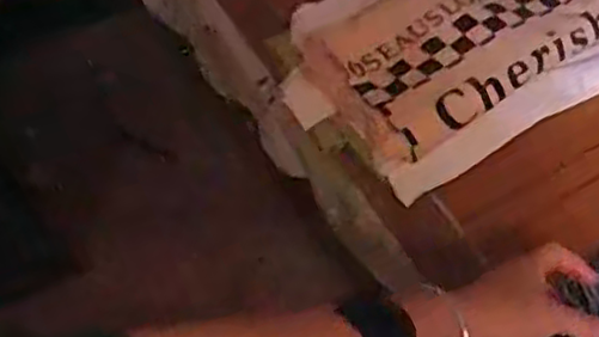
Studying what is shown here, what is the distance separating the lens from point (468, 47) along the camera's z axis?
0.712 m

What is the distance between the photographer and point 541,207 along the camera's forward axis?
68.2 centimetres

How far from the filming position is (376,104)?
27.20 inches

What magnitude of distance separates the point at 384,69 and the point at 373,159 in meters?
0.084

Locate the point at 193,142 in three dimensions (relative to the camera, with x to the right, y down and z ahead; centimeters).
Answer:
(-12.1, -3.0, 101.1)

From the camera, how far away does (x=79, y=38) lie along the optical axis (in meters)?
1.047

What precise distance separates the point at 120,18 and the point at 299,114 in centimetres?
39.0

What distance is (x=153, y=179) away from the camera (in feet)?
3.342

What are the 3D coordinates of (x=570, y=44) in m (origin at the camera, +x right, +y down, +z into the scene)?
(0.250, -0.116, 0.717)

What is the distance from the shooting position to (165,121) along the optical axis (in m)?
1.025

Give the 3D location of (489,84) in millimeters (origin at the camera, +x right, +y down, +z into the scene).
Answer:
(167, -75, 693)

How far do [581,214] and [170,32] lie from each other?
56.2 centimetres

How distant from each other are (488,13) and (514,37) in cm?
4.1

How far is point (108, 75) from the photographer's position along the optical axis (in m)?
1.043

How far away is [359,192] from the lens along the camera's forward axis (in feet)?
2.383

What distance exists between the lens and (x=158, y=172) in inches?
40.25

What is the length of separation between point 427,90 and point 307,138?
0.132 m
